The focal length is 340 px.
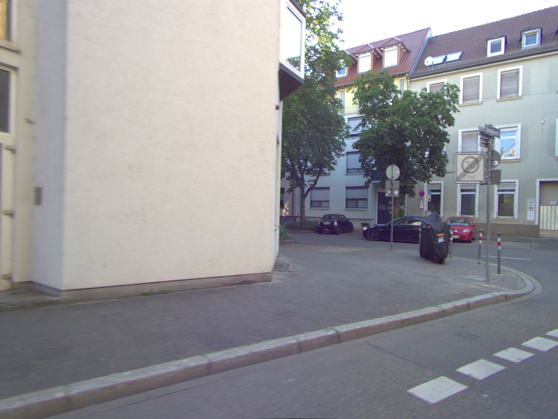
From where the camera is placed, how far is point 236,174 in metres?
6.36

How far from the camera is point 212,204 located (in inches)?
243

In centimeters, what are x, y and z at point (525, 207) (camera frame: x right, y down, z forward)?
(1669, -11, 2242)

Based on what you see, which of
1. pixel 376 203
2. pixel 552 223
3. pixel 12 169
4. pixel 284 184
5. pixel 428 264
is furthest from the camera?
pixel 284 184

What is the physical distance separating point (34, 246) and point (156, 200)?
6.10ft

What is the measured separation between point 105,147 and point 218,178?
5.93 ft

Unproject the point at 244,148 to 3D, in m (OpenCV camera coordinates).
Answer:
(-0.64, -1.10, 6.48)

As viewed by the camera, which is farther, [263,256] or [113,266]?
[263,256]

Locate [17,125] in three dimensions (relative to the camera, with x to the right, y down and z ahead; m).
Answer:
(-4.01, -1.24, 5.52)

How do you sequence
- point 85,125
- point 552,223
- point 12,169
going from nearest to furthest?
1. point 85,125
2. point 12,169
3. point 552,223

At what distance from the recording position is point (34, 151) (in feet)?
17.9

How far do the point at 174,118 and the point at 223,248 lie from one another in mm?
2283

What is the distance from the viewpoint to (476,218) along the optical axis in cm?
2419

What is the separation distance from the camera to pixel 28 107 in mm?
5607

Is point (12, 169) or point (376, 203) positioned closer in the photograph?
point (12, 169)

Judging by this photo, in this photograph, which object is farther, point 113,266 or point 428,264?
point 428,264

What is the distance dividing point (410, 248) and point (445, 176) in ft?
47.6

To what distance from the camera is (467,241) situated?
749 inches

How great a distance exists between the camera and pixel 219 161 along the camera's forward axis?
20.3ft

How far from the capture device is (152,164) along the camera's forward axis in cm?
560

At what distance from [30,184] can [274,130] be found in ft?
15.7

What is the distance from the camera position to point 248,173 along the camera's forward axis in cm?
649

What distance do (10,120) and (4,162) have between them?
24.2 inches
